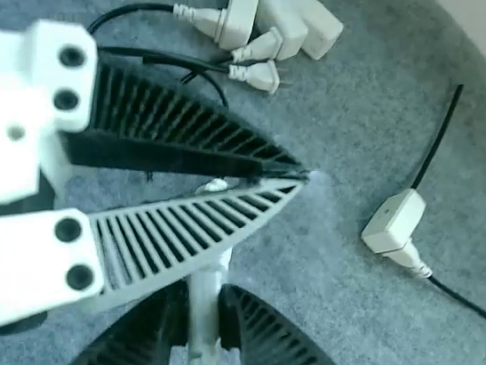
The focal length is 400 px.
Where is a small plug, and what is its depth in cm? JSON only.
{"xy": [265, 46], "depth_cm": 29.4}
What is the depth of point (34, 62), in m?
0.093
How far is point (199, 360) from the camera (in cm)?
11.7
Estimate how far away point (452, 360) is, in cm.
30.9
